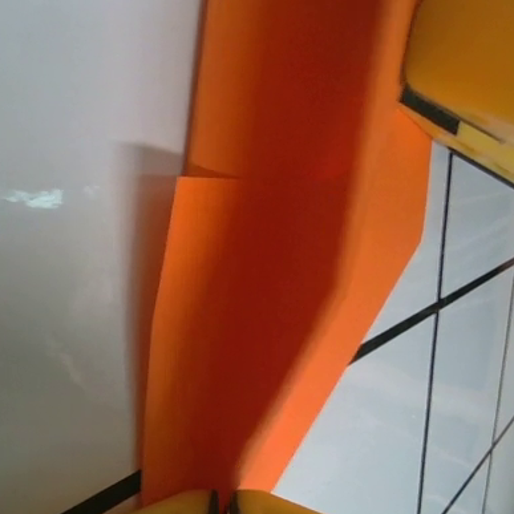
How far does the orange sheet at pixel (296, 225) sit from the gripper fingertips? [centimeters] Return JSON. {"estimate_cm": 5.2}
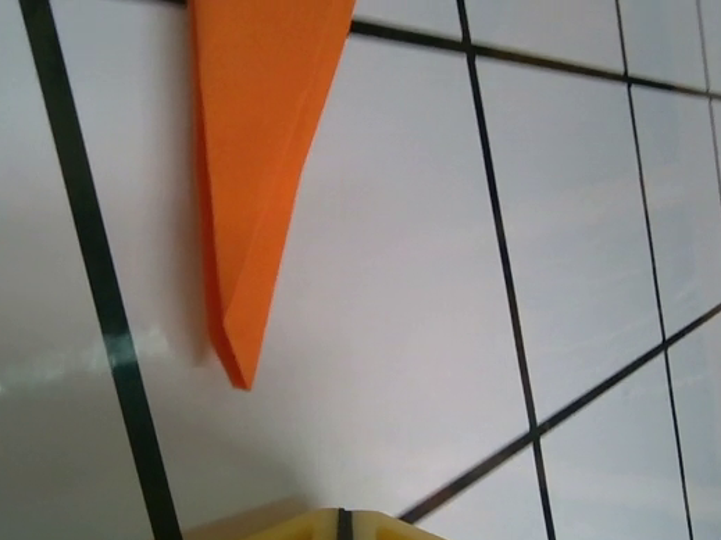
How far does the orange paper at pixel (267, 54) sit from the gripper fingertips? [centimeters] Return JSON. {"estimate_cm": 8.3}
